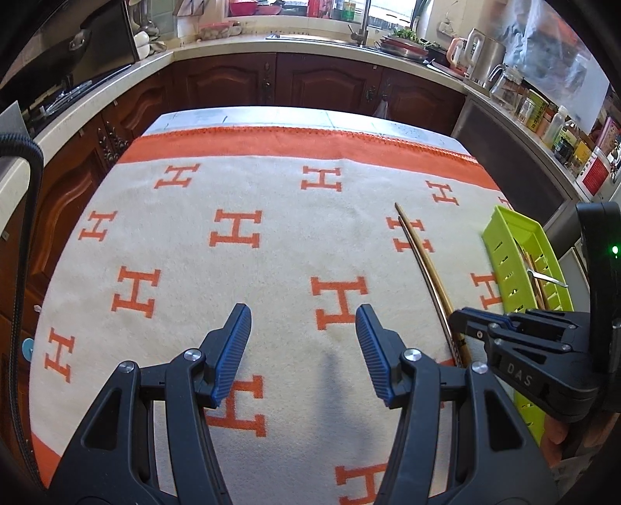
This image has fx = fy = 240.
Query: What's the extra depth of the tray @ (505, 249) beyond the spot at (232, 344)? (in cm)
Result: 11.1 centimeters.
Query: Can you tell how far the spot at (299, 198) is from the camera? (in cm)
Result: 24.6 centimeters.
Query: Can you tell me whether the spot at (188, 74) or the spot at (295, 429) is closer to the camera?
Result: The spot at (295, 429).
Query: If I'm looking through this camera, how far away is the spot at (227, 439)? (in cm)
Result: 11.1 centimeters.
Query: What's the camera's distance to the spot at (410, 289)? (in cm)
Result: 19.5 centimeters.
